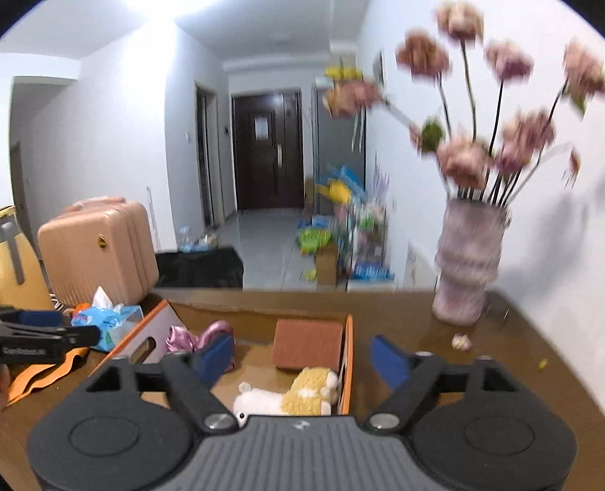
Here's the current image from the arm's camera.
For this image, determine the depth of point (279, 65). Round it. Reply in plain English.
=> In camera coordinates, point (279, 65) has a depth of 3.6 m.
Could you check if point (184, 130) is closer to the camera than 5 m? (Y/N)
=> Y
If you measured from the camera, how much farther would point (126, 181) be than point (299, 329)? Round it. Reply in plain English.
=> Seen from the camera, point (126, 181) lies further off than point (299, 329) by about 2.0 m.
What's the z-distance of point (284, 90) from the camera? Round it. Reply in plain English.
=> The distance from the camera to point (284, 90) is 3.9 m.
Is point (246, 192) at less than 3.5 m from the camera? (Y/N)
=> N
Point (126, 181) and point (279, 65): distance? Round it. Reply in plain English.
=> Between point (126, 181) and point (279, 65), the distance is 3.0 m.
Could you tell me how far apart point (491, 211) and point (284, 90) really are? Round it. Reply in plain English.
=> Between point (491, 211) and point (284, 90), the distance is 4.6 m.
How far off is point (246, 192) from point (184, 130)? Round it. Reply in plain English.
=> The 3D distance between point (184, 130) and point (246, 192) comes to 2.0 m.
